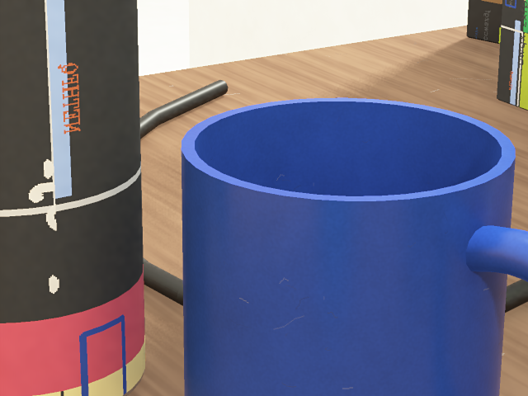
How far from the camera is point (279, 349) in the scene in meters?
0.32

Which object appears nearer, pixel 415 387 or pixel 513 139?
pixel 415 387

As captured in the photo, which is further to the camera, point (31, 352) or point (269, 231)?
point (31, 352)

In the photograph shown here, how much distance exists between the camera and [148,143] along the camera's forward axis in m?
0.59

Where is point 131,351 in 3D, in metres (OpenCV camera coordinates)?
(-0.034, 0.039, 0.379)

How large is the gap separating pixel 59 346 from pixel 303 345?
7.3 cm

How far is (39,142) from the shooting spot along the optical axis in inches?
13.41

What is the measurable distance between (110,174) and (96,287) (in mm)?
28

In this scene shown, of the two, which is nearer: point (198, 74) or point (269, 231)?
point (269, 231)

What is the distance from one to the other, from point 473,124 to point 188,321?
0.08 m

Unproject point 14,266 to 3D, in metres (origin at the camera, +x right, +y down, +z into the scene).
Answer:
(-0.058, 0.016, 0.349)

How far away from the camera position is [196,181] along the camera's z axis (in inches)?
12.68

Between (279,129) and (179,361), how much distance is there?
7.8 cm

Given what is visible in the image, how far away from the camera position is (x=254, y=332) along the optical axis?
0.32 metres

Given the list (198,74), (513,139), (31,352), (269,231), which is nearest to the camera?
(269,231)

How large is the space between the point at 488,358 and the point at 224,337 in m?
0.06

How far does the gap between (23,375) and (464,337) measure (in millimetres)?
108

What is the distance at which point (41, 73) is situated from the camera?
0.34 m

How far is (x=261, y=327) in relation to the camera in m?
0.32

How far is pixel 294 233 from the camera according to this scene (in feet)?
1.01

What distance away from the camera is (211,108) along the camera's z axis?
63.7cm

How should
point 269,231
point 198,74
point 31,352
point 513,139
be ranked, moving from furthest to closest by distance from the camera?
point 198,74
point 513,139
point 31,352
point 269,231

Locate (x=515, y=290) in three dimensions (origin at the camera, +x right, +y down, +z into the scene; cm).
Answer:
(7.4, 2.7, 44.0)
